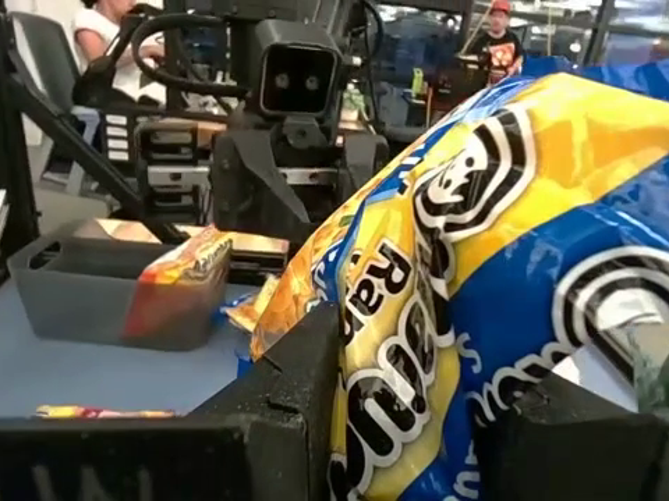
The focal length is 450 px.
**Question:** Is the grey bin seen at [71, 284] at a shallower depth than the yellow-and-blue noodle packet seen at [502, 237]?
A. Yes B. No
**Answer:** B. No

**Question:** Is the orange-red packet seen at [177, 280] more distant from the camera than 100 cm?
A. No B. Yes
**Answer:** A. No

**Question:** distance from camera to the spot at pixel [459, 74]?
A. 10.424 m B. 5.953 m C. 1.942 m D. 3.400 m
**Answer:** D. 3.400 m

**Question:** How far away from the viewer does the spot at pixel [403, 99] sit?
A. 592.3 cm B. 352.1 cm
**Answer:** B. 352.1 cm

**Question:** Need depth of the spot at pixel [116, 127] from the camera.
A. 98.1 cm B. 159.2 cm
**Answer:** B. 159.2 cm

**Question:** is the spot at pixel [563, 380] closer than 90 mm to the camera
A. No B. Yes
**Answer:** B. Yes

